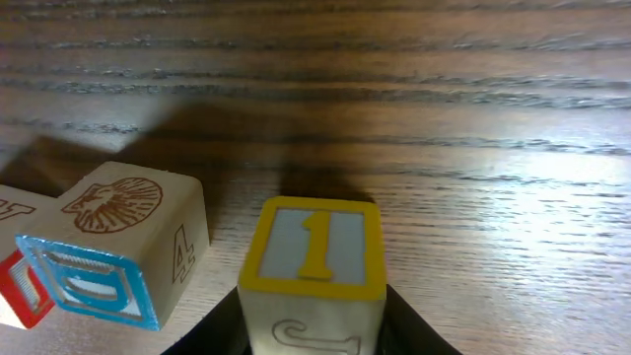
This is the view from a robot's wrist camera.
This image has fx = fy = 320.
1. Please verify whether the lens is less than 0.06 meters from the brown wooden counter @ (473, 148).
Nope.
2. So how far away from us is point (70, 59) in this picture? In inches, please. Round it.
3 inches.
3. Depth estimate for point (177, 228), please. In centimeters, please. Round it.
8 centimeters.
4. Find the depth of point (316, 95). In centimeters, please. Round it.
7 centimeters.
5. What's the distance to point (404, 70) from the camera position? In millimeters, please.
65 millimeters.
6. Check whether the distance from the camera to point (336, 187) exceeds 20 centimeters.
Nope.
